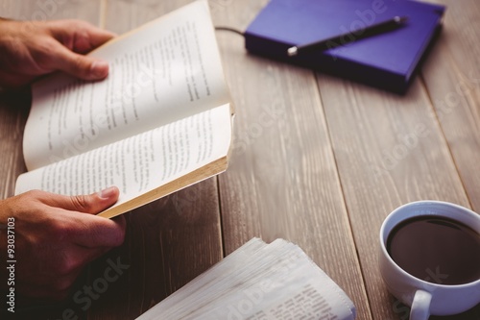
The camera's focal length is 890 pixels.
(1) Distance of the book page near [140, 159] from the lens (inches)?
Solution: 29.7 inches.
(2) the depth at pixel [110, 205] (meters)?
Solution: 0.728 meters.
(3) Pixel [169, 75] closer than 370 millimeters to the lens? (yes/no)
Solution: No.
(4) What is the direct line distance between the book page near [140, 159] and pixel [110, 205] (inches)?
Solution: 2.0 inches.
